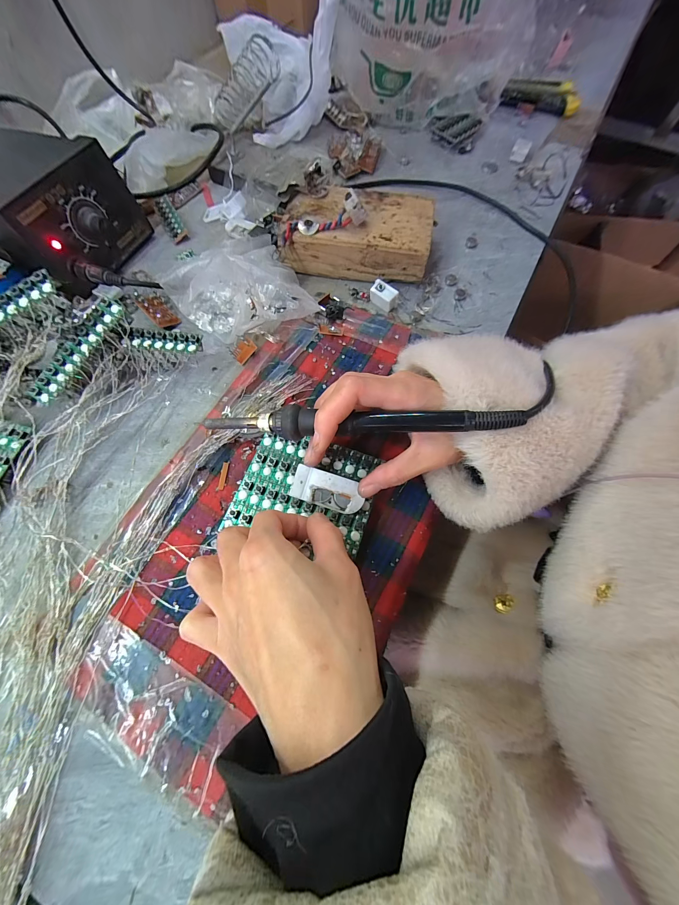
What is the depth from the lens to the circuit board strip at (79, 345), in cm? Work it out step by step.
Edges: (122, 302), (34, 402)
Physical span across the line of sight ~ 10.2 cm
Span in the image = sqrt((122 - 34)**2 + (402 - 302)**2) = 133 px
Focal length ~ 310 px
Depth = focal length * physical span / span in the image = 310 * 10.2 / 133 = 23.8 cm
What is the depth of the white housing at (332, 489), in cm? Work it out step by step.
Edges: (293, 479), (364, 502)
Physical span across the line of sight ~ 5.2 cm
Span in the image = sqrt((364 - 293)**2 + (502 - 479)**2) = 75 px
Depth = focal length * physical span / span in the image = 310 * 5.2 / 75 = 21.5 cm
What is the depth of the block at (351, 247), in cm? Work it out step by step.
Edges: (284, 216), (433, 230)
Physical span across the line of sight ~ 15.1 cm
Span in the image = sqrt((433 - 284)**2 + (230 - 216)**2) = 150 px
Depth = focal length * physical span / span in the image = 310 * 15.1 / 150 = 31.2 cm
